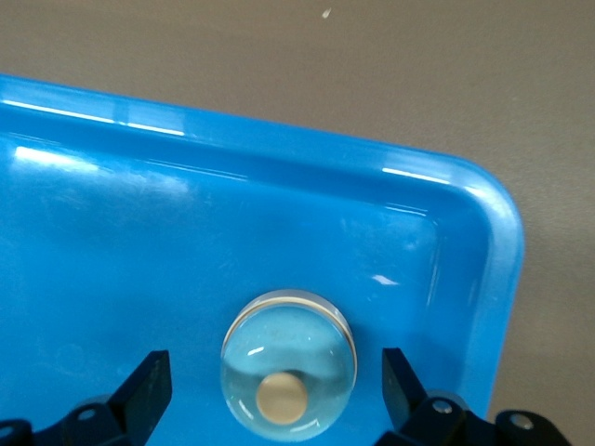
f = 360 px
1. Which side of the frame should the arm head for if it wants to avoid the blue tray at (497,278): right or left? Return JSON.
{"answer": "left"}
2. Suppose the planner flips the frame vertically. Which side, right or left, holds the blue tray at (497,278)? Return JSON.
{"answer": "right"}
